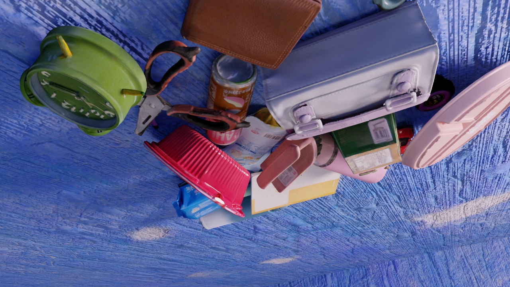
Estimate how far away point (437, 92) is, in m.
0.54
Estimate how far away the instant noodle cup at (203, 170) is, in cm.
57.1
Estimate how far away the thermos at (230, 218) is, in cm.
88.9
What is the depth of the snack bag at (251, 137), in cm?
64.3
